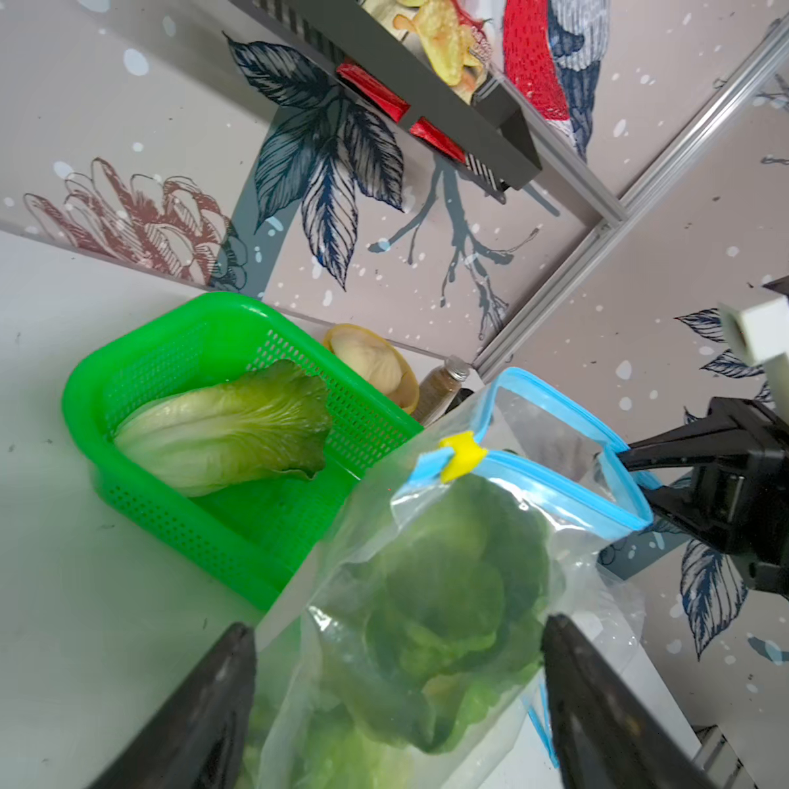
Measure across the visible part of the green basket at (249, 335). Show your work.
True span ≈ 24.9 cm
Edge pixels: (143, 527), (303, 331)
Span in pixels = √((303 − 143)² + (527 − 331)²) = 253 px
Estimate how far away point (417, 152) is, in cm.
67.8
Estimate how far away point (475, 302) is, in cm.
97.8
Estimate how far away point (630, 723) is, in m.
0.066
